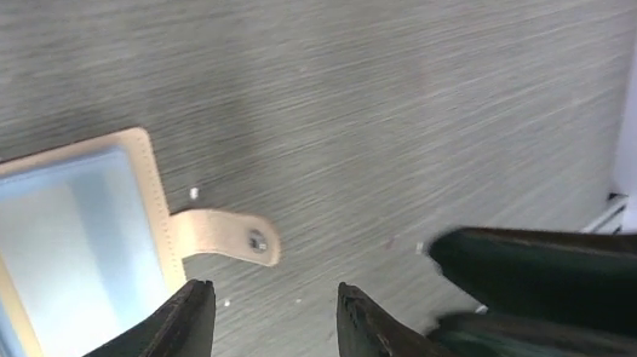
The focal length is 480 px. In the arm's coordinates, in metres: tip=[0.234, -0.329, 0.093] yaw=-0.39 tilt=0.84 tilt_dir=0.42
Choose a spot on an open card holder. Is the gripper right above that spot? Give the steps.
Open card holder: pixel (67, 234)
Where the gripper would land: (165, 234)
Error right in the image ≈ -0.040 m
Error up in the image ≈ 0.008 m
Image right, in the arm's axes = (cos(yaw), sin(yaw)) = (cos(-0.39), sin(-0.39)) = (0.925, -0.380)
Image up, in the arm's axes = (-sin(yaw), cos(yaw)) = (0.380, 0.925)
Move = error right * image right + error up * image up = -0.040 * (0.925, -0.380) + 0.008 * (0.380, 0.925) = (-0.034, 0.023) m
Target = tip + move = (0.234, -0.329) + (-0.034, 0.023) = (0.200, -0.306) m
Length of the move = sqrt((-0.034)^2 + 0.023^2) = 0.041 m
Lined up (within 0.02 m)? 0.041 >= 0.02, so no
